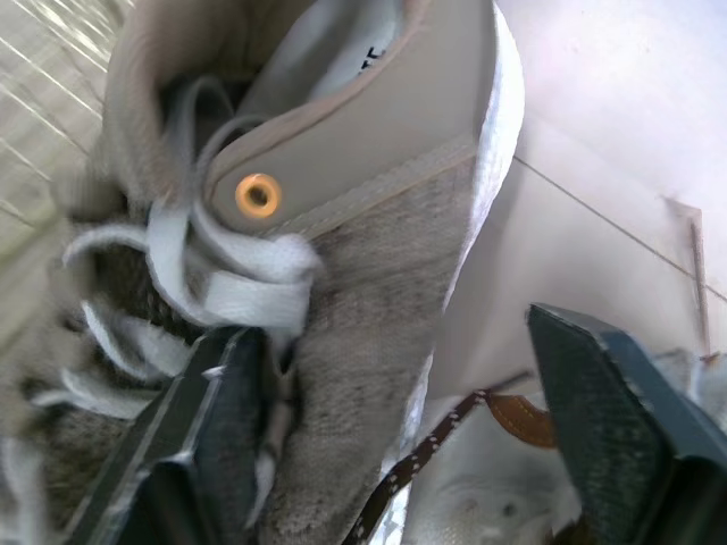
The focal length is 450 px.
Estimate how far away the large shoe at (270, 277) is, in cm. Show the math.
True size ≈ 7.5 cm
Endpoints: (57, 196), (432, 339)
Size in the image = √((432 - 57)² + (339 - 196)²) = 401 px
Distance from the camera = focal length · true size / size in the image = 450 · 7.5 / 401 = 8.4 cm
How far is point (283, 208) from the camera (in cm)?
8.1
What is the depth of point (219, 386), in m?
0.072
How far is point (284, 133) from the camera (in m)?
0.079
